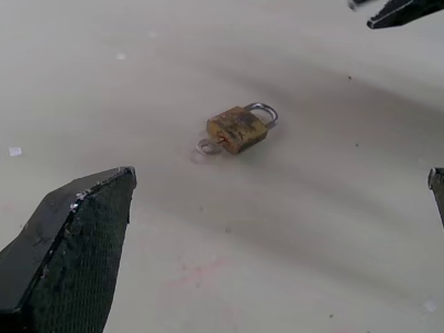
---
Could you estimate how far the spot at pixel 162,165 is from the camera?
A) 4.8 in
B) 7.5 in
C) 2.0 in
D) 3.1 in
B)
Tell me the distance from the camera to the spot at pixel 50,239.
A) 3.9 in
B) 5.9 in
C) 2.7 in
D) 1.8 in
C)
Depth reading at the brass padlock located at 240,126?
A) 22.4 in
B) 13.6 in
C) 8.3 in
C)
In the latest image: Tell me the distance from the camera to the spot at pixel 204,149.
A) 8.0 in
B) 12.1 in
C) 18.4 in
A)
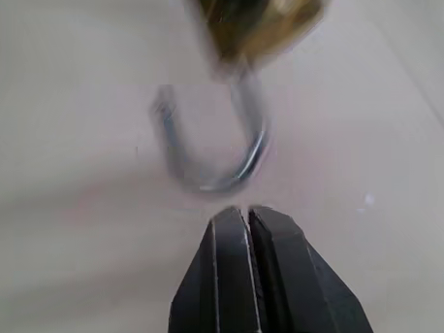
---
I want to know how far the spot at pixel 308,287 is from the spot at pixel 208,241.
0.9 in
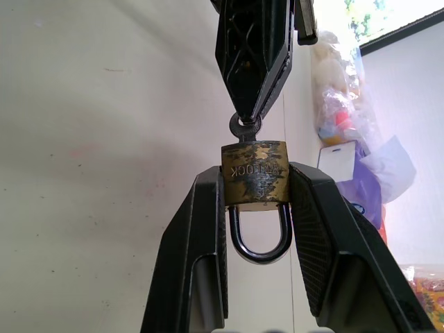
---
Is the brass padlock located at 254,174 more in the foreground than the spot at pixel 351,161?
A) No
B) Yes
B)
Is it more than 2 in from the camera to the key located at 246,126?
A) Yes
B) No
A)
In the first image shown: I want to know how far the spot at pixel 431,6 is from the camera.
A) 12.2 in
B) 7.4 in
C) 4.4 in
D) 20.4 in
B)
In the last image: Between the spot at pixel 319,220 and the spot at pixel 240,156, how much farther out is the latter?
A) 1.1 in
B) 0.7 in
A)
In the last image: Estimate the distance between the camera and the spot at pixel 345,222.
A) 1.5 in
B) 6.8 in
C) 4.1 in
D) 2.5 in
D)
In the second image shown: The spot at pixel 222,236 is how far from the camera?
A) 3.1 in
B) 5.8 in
A)
